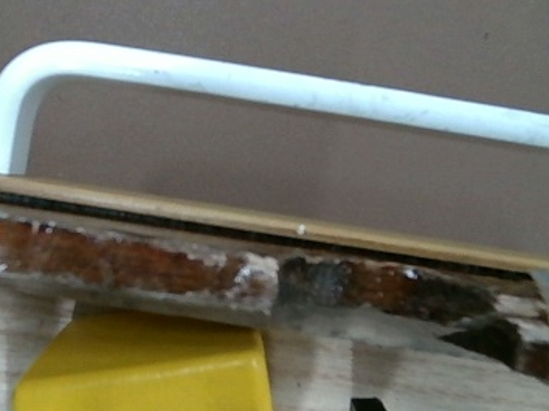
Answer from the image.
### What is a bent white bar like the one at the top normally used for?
A bar like that is often used as a handle or rail to hold on to.

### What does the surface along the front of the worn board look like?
It is rough and patchy, with reddish-brown, dark and whitish areas.

### Distance between the white handle @ (334, 98) and the surface at (214, 239) please
Measure in cm. Return JSON.
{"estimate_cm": 4.3}

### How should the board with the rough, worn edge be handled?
Carefully, avoiding the rough edge.

### Depth-wise, the surface at (214, 239) or the white handle @ (334, 98): which comes first? Return JSON.
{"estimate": "surface at (214, 239)"}

